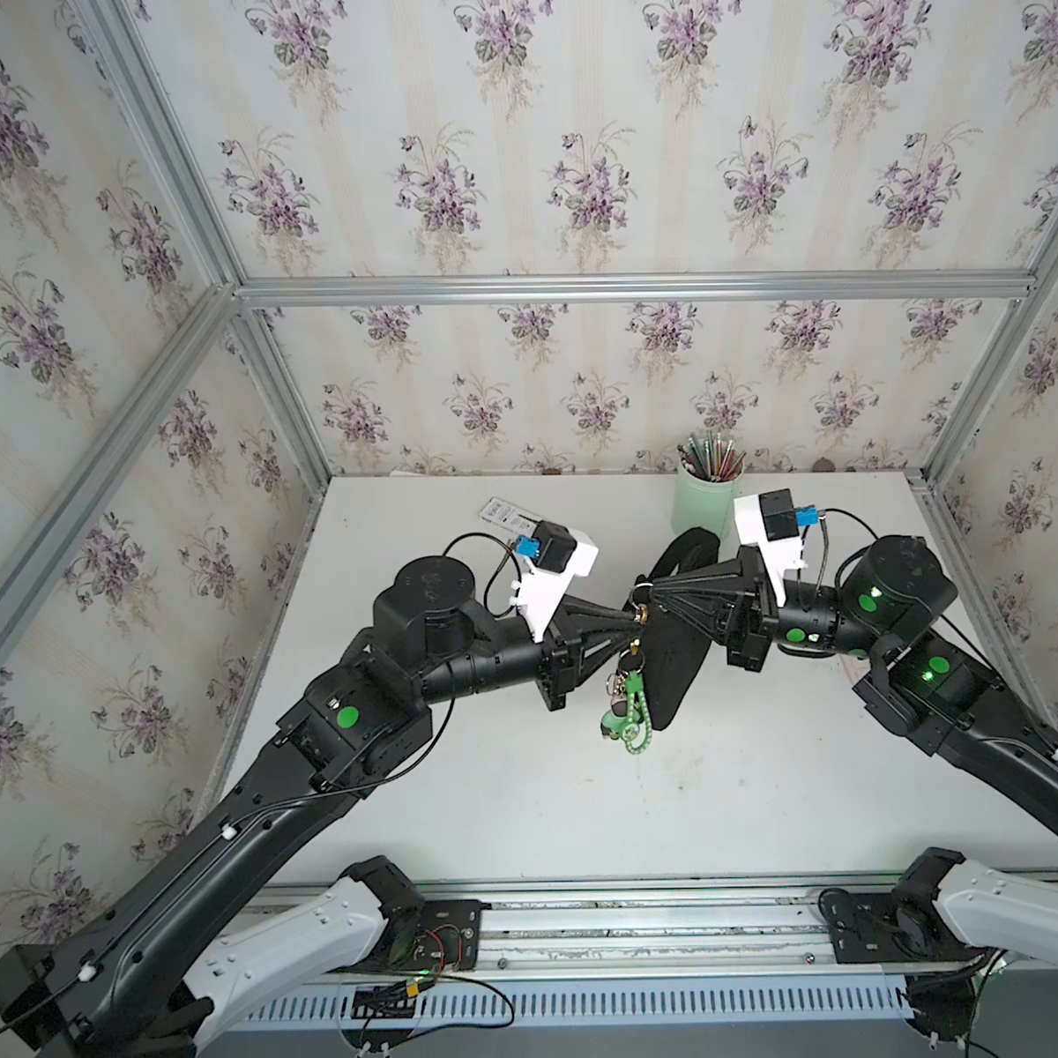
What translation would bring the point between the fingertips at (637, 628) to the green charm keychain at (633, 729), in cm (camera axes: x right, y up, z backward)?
-0.2, -10.4, -3.6
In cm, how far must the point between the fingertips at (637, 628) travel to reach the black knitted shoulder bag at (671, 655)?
4.8
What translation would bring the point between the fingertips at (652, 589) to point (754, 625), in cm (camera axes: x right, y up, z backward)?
8.8, -3.1, 0.8
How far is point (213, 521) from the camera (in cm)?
95.2
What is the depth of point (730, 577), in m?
0.546
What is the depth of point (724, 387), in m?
1.145
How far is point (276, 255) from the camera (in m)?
0.949
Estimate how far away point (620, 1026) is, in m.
0.707
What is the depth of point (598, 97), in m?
0.811
